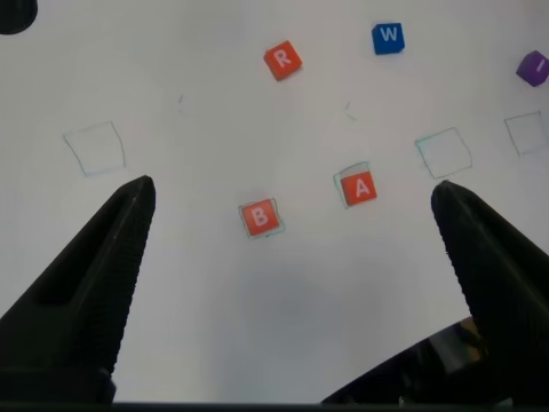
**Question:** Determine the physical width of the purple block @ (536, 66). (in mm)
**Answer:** ~35 mm

